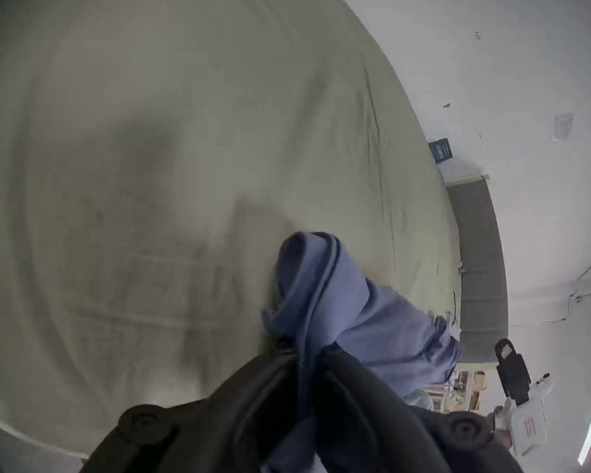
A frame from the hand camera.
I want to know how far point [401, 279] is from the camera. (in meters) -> It's 0.308 m away.
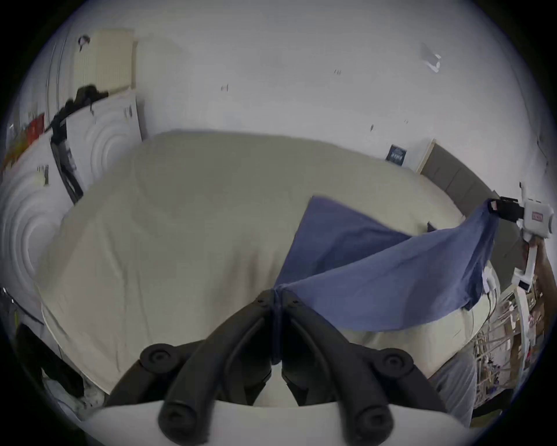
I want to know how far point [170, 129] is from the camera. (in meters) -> It's 0.863 m away.
